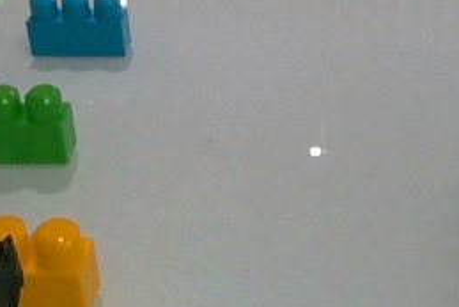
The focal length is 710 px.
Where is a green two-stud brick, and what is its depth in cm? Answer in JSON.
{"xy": [29, 128], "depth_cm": 53.1}
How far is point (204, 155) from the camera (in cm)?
55.8
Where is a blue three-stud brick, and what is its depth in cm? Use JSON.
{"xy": [77, 23], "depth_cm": 68.5}
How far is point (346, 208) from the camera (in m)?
0.497
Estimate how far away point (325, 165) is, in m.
0.540
